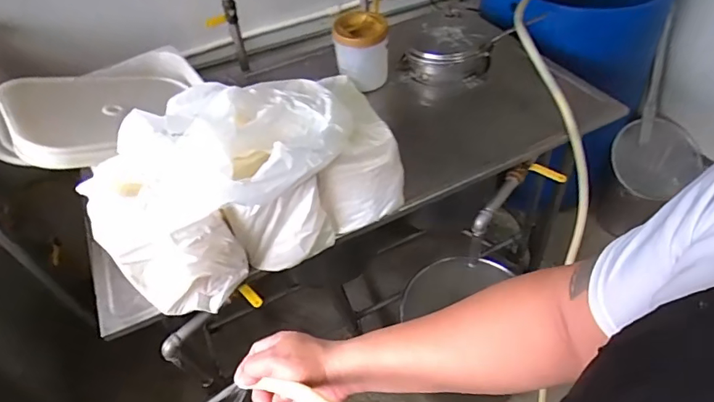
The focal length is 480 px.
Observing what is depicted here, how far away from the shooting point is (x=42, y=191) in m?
1.506

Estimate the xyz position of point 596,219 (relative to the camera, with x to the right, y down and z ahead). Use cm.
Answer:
(88.8, 6.7, 178.9)

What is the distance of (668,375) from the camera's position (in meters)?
0.228

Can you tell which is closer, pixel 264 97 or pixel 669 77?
pixel 264 97

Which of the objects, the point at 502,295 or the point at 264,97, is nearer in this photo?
the point at 502,295

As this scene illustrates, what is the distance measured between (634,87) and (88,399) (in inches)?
78.31

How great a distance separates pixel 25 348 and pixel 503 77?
1.462 meters

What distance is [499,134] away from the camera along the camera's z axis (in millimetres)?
1203

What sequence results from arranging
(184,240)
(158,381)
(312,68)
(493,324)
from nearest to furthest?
(493,324)
(184,240)
(312,68)
(158,381)

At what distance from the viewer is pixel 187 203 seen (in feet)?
2.404

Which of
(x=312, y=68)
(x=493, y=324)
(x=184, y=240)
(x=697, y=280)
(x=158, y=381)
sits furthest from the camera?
(x=158, y=381)

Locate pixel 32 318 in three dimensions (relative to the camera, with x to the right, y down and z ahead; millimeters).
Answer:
(-881, 319, 1310)

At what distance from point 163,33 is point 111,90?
0.658 metres

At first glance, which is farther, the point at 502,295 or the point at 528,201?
the point at 528,201

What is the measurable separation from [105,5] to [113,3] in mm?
28

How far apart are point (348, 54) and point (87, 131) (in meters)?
0.633

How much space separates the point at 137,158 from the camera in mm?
713

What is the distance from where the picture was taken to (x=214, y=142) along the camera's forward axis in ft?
2.455

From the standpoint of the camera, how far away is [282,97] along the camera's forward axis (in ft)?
2.636

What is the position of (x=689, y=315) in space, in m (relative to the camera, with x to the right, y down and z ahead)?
(0.156, 0.054, 0.227)

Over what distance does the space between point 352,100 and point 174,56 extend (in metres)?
0.619

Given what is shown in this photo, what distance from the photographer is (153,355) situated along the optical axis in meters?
1.565

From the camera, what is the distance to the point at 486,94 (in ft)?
4.149
